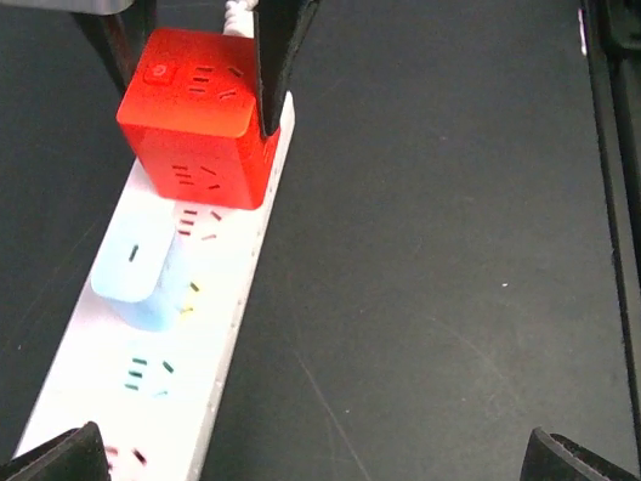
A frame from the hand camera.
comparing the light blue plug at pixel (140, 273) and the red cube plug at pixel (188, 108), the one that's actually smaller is the light blue plug.
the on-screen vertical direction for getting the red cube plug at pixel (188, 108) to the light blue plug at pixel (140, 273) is down
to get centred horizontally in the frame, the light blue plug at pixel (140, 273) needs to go right.
